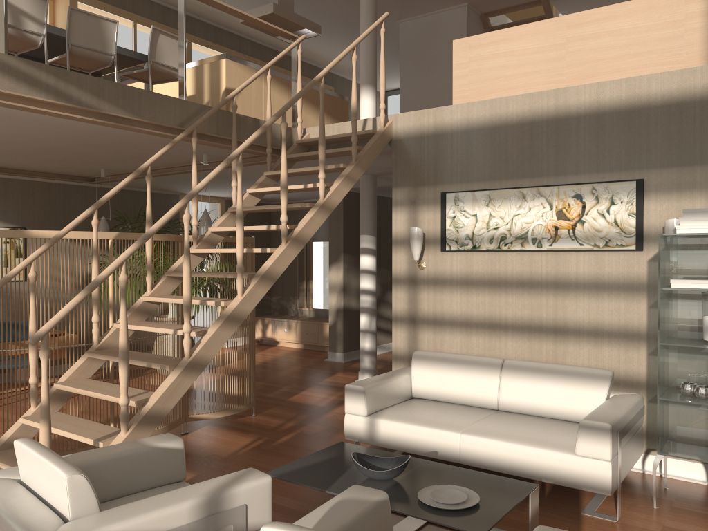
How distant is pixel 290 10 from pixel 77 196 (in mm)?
3567

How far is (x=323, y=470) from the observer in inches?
132

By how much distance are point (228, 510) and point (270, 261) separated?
2.03m

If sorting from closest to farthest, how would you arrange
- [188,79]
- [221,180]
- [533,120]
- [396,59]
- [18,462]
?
[18,462], [533,120], [188,79], [221,180], [396,59]

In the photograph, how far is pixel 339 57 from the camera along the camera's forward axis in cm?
472

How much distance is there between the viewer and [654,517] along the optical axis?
3449mm

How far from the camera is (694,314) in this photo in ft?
12.3

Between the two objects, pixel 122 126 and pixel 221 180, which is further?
pixel 221 180

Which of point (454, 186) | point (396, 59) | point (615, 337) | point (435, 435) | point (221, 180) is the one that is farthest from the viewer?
point (396, 59)

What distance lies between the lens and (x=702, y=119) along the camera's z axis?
3966 millimetres

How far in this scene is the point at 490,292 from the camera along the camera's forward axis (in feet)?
15.8

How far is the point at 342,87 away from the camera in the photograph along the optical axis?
1235 centimetres

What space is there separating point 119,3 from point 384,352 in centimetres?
612

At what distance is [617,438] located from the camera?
3360 millimetres

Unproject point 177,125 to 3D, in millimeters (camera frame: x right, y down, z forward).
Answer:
(-1374, -1089, 4770)

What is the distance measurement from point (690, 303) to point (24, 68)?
14.3ft

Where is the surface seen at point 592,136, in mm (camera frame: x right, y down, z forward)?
(1696, -918, 4366)

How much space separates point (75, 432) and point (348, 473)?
1519 mm

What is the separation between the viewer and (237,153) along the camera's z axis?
3.85 meters

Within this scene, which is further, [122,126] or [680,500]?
[122,126]

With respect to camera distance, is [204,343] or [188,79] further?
[188,79]

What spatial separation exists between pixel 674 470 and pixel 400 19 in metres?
7.53

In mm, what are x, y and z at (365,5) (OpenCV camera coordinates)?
(130, -2970, 6996)
